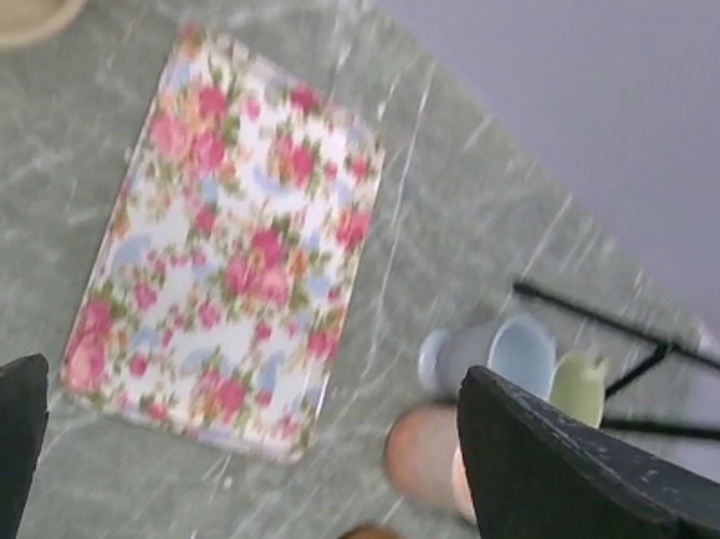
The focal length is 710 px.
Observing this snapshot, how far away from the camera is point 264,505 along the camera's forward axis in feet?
1.81

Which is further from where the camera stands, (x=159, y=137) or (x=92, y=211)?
(x=159, y=137)

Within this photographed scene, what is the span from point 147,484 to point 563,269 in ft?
1.73

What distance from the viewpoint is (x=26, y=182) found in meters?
0.45

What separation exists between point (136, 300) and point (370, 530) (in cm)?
28.8

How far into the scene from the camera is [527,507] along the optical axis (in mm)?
109

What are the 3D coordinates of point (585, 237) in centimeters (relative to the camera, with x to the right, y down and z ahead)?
(25.8, -3.7, 85.0)

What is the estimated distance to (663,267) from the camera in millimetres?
916

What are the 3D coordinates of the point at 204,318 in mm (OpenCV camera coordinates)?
(-118, 37, 527)

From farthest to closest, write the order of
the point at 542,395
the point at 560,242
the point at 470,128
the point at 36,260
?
1. the point at 560,242
2. the point at 470,128
3. the point at 542,395
4. the point at 36,260

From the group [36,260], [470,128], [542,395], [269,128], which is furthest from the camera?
[470,128]

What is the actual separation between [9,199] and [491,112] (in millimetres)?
497

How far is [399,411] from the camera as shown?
0.65 meters

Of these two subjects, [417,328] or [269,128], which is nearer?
[269,128]

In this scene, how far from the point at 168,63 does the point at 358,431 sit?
13.48 inches

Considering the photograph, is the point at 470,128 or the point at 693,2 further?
the point at 470,128

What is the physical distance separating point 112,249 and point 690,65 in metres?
0.50

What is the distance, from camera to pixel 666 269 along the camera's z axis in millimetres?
917

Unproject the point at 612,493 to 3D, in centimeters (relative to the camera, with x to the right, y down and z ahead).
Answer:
(2.9, 2.6, 8.4)

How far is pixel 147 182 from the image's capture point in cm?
50.8

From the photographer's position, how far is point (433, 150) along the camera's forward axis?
70.5 centimetres

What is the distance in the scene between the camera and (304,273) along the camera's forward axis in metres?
0.59

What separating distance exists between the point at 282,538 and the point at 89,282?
0.26 meters
